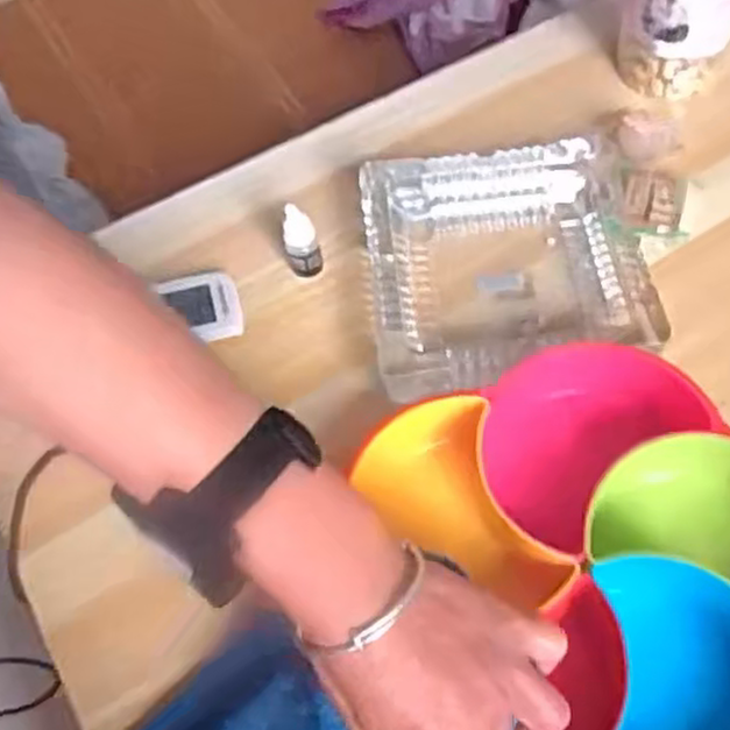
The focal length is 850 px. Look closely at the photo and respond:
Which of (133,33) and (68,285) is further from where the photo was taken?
(133,33)

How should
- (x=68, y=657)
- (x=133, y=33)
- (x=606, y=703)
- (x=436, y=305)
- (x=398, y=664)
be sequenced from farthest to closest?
(x=133, y=33)
(x=436, y=305)
(x=68, y=657)
(x=606, y=703)
(x=398, y=664)

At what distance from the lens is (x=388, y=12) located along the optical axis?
4.037 feet

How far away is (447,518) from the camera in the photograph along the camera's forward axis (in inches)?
19.67

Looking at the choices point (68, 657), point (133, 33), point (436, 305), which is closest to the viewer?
point (68, 657)

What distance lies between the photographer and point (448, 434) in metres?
0.492

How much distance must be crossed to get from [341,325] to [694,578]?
0.277 meters

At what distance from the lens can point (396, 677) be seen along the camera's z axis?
33.5 cm

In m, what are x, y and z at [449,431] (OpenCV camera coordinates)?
(0.050, 0.039, 0.491)

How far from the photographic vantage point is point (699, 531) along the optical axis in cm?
46.2

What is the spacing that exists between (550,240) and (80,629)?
38.0 centimetres

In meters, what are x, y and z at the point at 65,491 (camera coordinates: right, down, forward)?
(-0.171, 0.074, 0.516)

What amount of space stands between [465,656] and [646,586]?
0.382 feet

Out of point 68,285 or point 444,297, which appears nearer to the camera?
point 68,285

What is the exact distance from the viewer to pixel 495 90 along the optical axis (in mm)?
683

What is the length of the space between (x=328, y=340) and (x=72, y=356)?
276 millimetres

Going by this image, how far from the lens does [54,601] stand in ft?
1.651

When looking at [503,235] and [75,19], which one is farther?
[75,19]

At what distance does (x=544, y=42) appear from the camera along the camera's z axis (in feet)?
2.279

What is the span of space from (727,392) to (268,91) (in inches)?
42.52

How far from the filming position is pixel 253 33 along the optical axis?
4.727 feet

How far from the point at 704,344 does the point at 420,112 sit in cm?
29.5

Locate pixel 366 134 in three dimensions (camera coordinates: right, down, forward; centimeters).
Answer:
(0.2, -17.9, 66.5)
